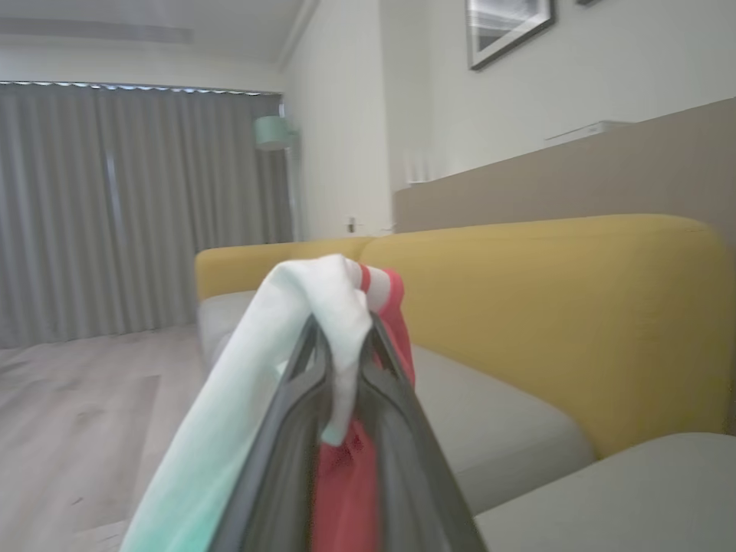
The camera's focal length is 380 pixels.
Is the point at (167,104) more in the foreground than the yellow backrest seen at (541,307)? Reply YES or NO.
NO.

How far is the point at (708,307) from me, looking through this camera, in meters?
Approximately 0.668 m.

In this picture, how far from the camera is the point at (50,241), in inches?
Approximately 110.2 in.

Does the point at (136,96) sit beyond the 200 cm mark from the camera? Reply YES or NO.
YES.

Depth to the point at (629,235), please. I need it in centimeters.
Approximately 66.1 cm.

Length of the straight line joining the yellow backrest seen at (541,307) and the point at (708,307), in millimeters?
Approximately 266 mm.

